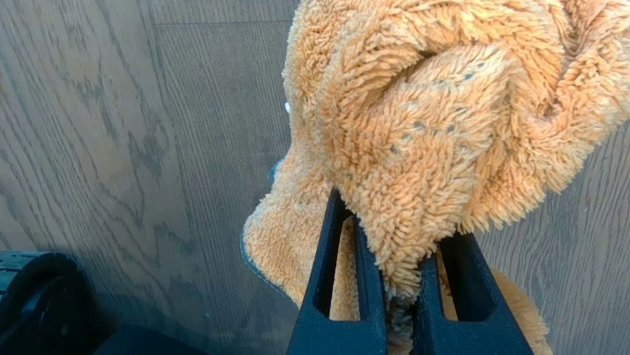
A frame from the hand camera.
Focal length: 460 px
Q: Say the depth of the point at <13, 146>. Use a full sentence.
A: From the look of it, the point at <13, 146> is 18.2 in from the camera.
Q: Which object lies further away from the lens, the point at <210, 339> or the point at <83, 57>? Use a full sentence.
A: In terms of distance to the camera, between the point at <210, 339> and the point at <83, 57> the larger belongs to the point at <210, 339>.
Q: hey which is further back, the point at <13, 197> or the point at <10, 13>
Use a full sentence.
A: Of the point at <13, 197> and the point at <10, 13>, the one sitting further away is the point at <13, 197>.
